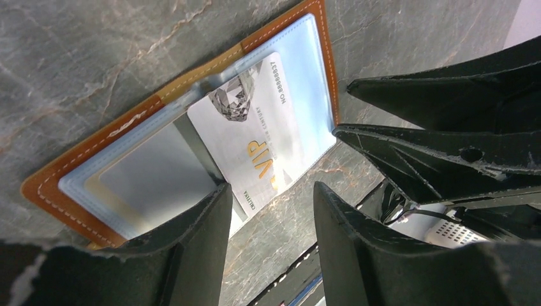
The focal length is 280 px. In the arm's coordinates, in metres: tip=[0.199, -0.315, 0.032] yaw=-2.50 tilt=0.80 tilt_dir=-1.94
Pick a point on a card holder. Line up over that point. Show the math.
Card holder: pixel (40, 190)
Where the gripper would land: (252, 175)
Gap right in the image ≈ -0.089 m
Gap up in the image ≈ 0.029 m (measured parallel to the ground, though from here the point appears below the landing spot)
Image right, in the arm's axes = (cos(yaw), sin(yaw)) = (cos(-2.50), sin(-2.50)) = (-0.801, -0.598)
Image up, in the arm's axes = (-sin(yaw), cos(yaw)) = (0.598, -0.801)
Move = gap right · image right + gap up · image up = -0.089 · (-0.801, -0.598) + 0.029 · (0.598, -0.801) = (0.089, 0.030) m
New position = tip + move = (0.199, -0.315) + (0.089, 0.030) = (0.288, -0.285) m
Distance to move = √(0.089² + 0.030²) = 0.094 m
Lined up to begin with (within 0.02 m)? 0.094 ≥ 0.02, so no
